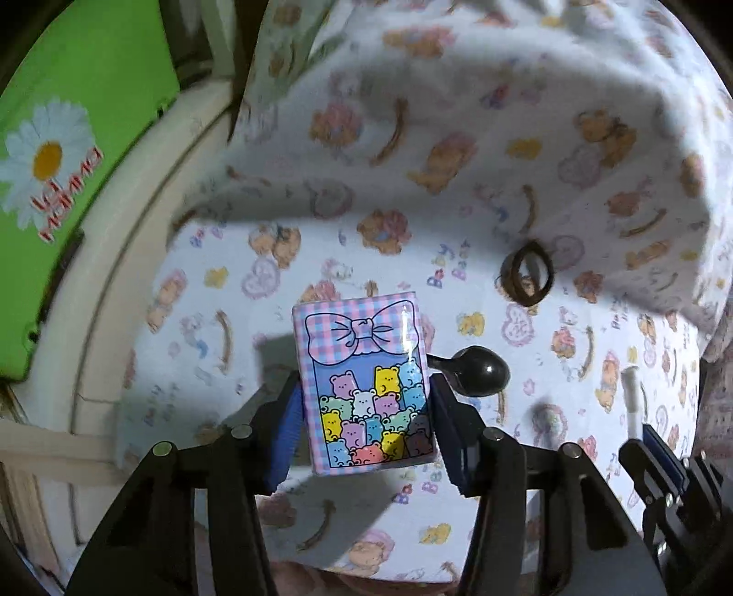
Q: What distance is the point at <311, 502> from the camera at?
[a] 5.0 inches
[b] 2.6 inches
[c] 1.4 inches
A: a
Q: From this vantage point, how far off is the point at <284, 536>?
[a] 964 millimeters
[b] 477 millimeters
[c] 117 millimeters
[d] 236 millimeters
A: c
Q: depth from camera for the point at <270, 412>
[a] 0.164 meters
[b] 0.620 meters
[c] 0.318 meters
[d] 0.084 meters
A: d
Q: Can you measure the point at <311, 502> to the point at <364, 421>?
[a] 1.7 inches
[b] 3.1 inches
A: b
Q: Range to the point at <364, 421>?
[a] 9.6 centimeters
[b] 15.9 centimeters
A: a
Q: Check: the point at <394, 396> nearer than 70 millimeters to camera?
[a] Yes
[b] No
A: b
